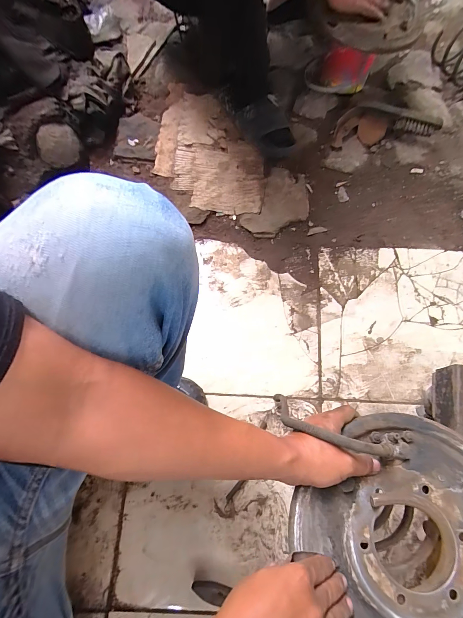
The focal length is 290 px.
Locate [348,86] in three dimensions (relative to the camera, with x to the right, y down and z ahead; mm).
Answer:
(340, -620, 895)

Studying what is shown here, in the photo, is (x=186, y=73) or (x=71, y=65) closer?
(x=71, y=65)

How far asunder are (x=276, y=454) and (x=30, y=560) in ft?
0.873

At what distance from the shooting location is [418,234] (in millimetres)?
755

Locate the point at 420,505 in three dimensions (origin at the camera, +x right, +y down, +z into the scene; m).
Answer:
(0.207, 0.217, 0.279)

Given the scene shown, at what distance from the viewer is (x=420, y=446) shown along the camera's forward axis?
0.324m

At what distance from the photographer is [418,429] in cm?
33.0

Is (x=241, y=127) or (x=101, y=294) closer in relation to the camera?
(x=101, y=294)

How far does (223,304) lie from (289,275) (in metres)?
0.184

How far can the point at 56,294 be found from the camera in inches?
7.92

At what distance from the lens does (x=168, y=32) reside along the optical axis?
0.996 m

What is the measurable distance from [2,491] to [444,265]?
0.916 meters

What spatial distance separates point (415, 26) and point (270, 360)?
0.867 m

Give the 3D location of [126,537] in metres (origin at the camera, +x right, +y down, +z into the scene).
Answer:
(-0.205, 0.455, 0.536)

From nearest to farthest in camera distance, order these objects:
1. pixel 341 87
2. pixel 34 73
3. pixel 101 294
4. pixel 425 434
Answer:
1. pixel 101 294
2. pixel 425 434
3. pixel 34 73
4. pixel 341 87

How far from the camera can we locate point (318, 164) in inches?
33.35

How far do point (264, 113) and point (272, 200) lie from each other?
0.224 m

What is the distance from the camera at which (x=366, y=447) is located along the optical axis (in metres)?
0.281

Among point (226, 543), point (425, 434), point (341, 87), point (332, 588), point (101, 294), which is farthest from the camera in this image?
point (341, 87)

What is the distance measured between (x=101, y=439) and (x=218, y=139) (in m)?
0.857

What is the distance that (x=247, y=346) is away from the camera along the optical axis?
67.4 centimetres

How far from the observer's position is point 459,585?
0.255m
